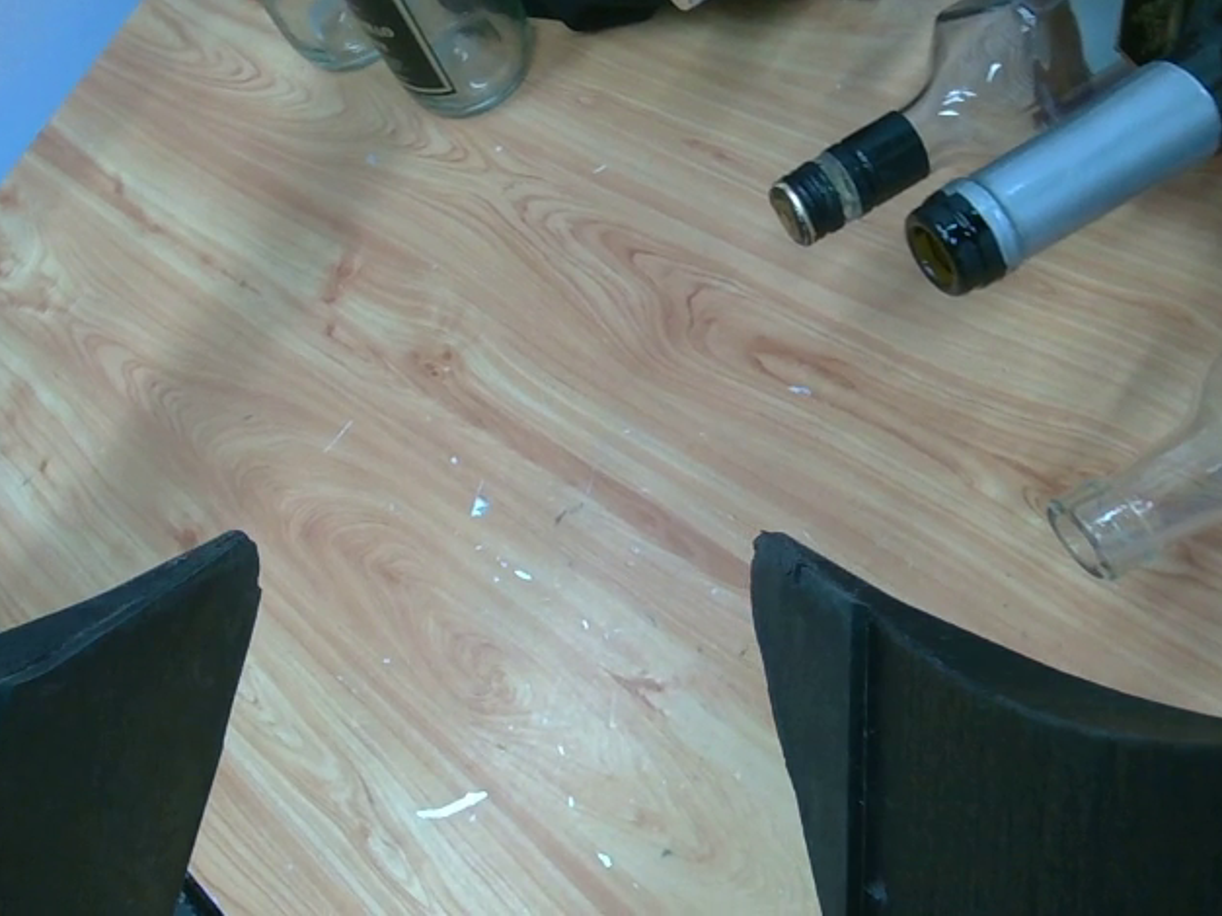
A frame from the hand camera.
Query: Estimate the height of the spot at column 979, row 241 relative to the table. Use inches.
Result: 6.4 inches.
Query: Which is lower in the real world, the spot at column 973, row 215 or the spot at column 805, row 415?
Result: The spot at column 805, row 415.
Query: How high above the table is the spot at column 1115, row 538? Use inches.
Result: 3.1 inches.
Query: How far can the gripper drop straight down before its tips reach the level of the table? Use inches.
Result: 9.2 inches.
